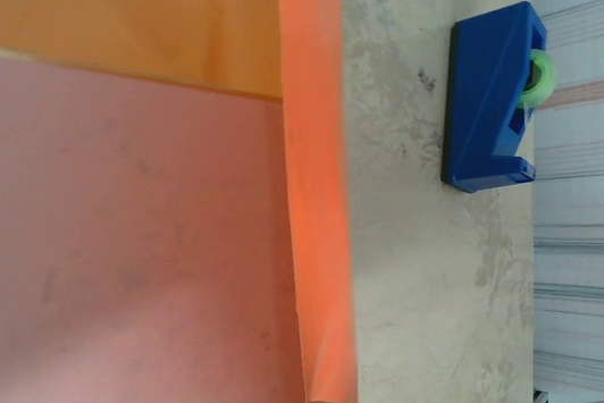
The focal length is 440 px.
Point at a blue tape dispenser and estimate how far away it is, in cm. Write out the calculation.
Location: (493, 97)
Opposite edges: (446, 93), (545, 100)
Span in pixels = sqrt((545 - 446)**2 + (100 - 93)**2) = 99 px
Physical span ~ 8.5 cm
Depth = focal length * physical span / span in pixels = 440 * 8.5 / 99 = 37.8 cm
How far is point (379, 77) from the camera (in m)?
0.326
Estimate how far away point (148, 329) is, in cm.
19.3
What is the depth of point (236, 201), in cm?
22.1
